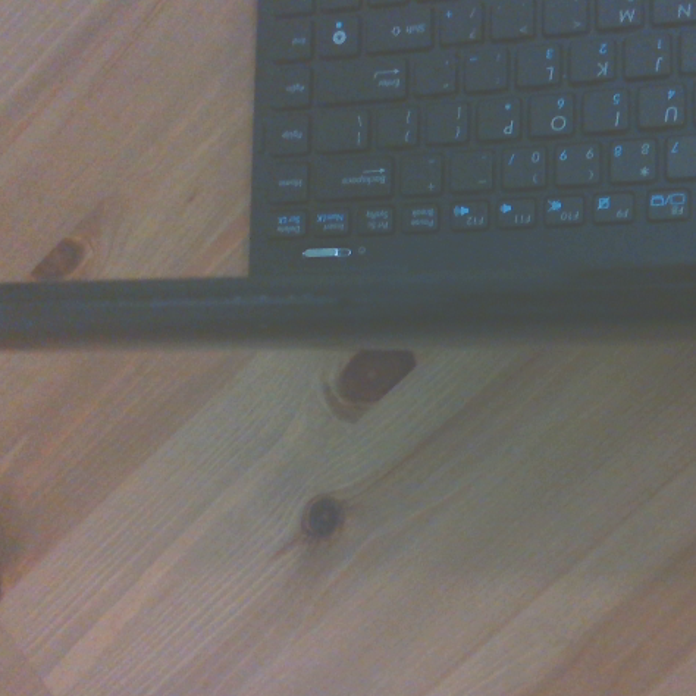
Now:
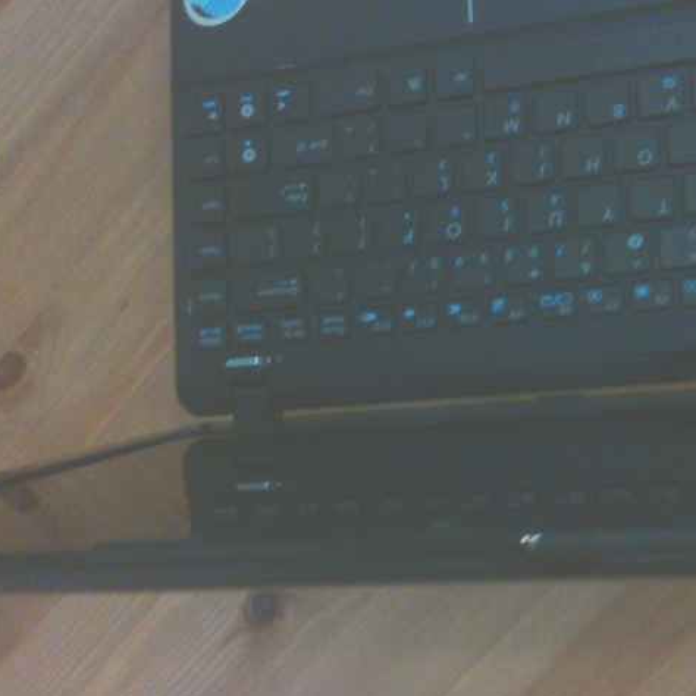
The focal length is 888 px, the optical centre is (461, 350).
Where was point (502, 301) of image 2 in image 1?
[608, 200]
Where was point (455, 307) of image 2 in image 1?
[556, 204]
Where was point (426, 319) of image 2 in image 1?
[524, 215]
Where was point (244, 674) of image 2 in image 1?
[296, 587]
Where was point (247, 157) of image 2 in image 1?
[337, 40]
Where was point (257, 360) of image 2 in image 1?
[337, 252]
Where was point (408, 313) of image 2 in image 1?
[505, 208]
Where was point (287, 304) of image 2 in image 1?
[373, 195]
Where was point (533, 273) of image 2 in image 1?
[644, 171]
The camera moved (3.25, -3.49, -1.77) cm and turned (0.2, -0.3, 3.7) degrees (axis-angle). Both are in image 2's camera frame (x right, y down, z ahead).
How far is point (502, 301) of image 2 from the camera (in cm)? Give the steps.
Same point in image 1: (608, 200)
Lens distortion: small
Without the rotation = (608, 200) rotated by (-0.2, 0.3, -3.7) degrees = (603, 194)
Shift in y = 194 - 301 = -107 px
Pixels from centre = 194 - 350 = -156 px
Depth = (focal length * move down - pixels from centre * move ahead) / shift = (888 * (-3.49) - (-156) * (-1.77)) / (-107) = (-3099.12 - 276.12) / (-107) = -3375.24 / (-107) = 31.5 cm
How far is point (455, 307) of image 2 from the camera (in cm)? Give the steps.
Same point in image 1: (556, 204)
Lens distortion: small
Without the rotation = (556, 204) rotated by (-0.2, 0.3, -3.7) degrees = (551, 201)
Shift in y = 201 - 307 = -106 px
Pixels from centre = 201 - 350 = -149 px
Depth = (focal length * move down - pixels from centre * move ahead) / shift = (888 * (-3.49) - (-149) * (-1.77)) / (-106) = (-3099.12 - 263.73) / (-106) = -3362.85 / (-106) = 31.7 cm
